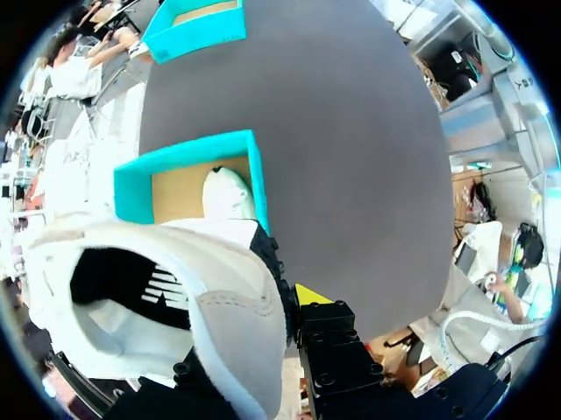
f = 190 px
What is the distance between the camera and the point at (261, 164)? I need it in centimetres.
I'd estimate 40.2 cm.

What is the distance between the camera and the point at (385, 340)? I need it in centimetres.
I'd estimate 129.9 cm.

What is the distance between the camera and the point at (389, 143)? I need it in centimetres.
I'd estimate 40.9 cm.

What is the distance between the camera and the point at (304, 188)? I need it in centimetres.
I'd estimate 41.0 cm.

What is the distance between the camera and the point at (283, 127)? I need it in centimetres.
I'd estimate 39.8 cm.

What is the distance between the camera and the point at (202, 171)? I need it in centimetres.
I'd estimate 39.2 cm.

